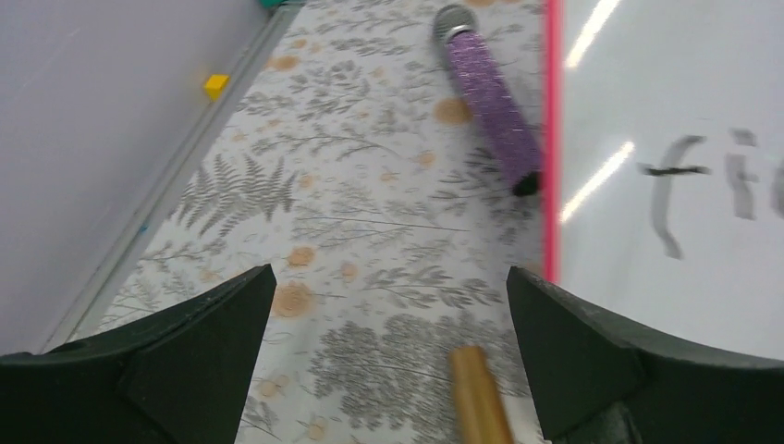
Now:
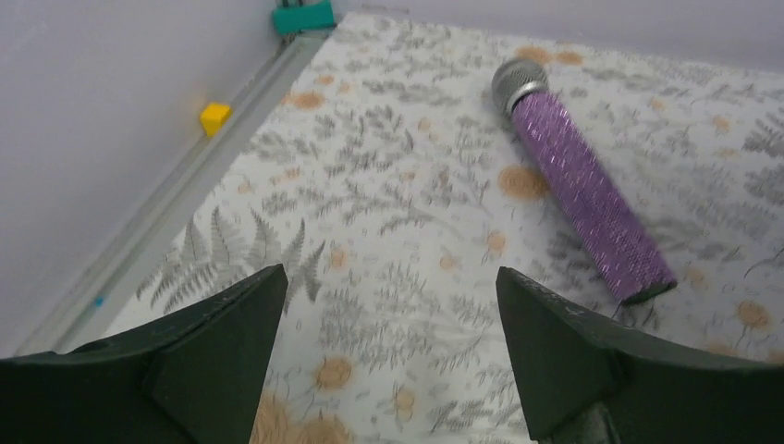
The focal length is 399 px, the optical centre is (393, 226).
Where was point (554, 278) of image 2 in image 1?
[468, 182]
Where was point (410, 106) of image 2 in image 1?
[368, 58]
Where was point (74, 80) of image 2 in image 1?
[104, 67]
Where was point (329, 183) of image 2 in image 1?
[301, 127]
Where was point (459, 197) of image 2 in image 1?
[401, 127]
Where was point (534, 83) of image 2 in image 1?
[462, 26]
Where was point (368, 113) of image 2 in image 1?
[334, 68]
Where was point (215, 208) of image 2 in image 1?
[217, 155]
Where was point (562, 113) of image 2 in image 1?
[483, 50]
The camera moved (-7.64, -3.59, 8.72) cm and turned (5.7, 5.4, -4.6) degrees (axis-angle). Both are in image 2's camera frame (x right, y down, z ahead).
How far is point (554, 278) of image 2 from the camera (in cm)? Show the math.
Match in image 1: (468, 182)
Lens distortion: small
Corrected for the turn = (468, 182) rotated by (-5.7, -5.4, 4.6) degrees = (431, 227)
Disparity in x = 431 - 554 = -123 px
Pixels from centre = 431 - 393 = 38 px
Depth = (focal length × move right - pixels from centre × move ahead) / disparity = (399 × (-7.64) - 38 × 8.72) / (-123) = (-3048.36 - 331.36) / (-123) = -3379.72 / (-123) = 27.5 cm
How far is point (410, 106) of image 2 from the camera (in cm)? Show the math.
Match in image 1: (368, 58)
Lens distortion: small
Corrected for the turn = (368, 58) rotated by (-5.7, -5.4, 4.6) degrees = (343, 99)
Disparity in x = 343 - 410 = -67 px
Pixels from centre = 343 - 393 = -50 px
Depth = (focal length × move right - pixels from centre × move ahead) / disparity = (399 × (-7.64) - (-50) × 8.72) / (-67) = (-3048.36 - (-436)) / (-67) = -2612.36 / (-67) = 39.0 cm
